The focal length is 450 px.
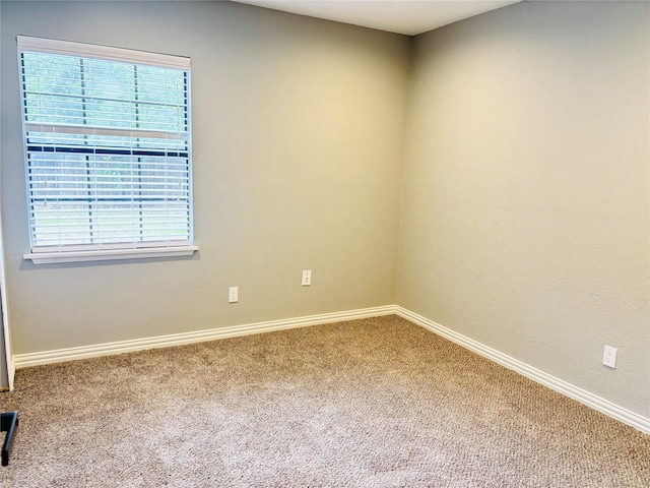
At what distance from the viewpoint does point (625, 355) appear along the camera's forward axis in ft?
7.68

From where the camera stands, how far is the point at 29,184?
257 cm

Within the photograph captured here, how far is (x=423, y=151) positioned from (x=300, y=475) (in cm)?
259

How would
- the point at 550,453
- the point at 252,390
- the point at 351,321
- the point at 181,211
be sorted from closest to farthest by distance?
the point at 550,453
the point at 252,390
the point at 181,211
the point at 351,321

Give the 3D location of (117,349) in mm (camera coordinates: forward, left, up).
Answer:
(2932, 1363, -690)

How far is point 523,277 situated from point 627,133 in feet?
3.29

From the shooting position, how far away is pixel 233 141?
121 inches

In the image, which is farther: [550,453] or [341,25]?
[341,25]

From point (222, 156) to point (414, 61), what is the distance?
5.80 ft

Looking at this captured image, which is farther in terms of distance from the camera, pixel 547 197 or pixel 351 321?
pixel 351 321

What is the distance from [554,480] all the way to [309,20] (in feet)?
10.2

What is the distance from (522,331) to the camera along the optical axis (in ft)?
9.45

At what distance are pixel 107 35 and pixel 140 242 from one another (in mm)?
1259

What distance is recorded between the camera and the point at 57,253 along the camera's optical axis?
268cm

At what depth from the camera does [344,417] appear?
2303 mm

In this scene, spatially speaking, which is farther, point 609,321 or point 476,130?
point 476,130

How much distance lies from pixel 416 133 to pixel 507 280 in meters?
1.40

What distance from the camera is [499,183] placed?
9.76 ft

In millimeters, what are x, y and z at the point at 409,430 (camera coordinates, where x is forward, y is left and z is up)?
(2203, -418, -919)

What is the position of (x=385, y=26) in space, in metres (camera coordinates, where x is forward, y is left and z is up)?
(3.39, -0.46, 1.65)

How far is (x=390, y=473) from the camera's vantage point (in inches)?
74.1

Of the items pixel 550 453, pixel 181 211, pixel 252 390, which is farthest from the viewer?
pixel 181 211

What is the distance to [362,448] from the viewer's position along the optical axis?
2.04 metres
